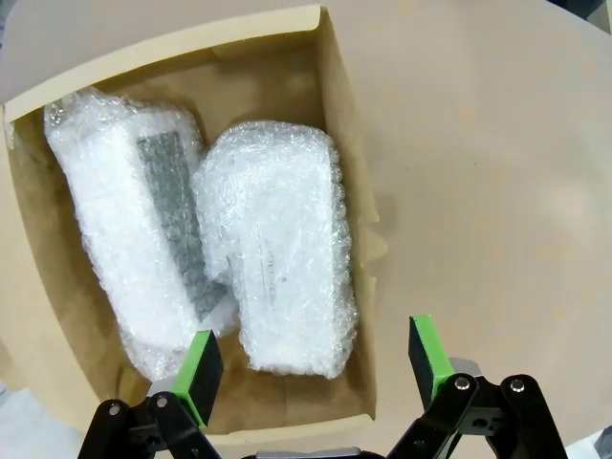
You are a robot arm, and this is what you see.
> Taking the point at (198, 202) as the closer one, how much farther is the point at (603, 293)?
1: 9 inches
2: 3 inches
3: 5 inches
3: 5 inches
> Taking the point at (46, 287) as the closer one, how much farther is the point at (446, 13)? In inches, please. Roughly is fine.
2 inches
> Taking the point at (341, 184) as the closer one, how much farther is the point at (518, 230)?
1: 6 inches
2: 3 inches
2: 3 inches
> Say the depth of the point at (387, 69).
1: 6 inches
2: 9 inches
2: 9 inches
